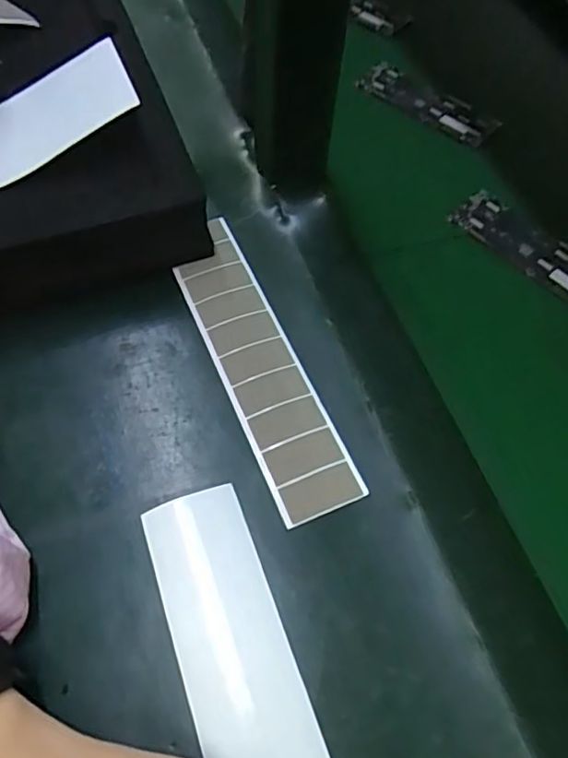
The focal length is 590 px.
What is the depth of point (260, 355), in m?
0.344
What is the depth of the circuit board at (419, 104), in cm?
48.2
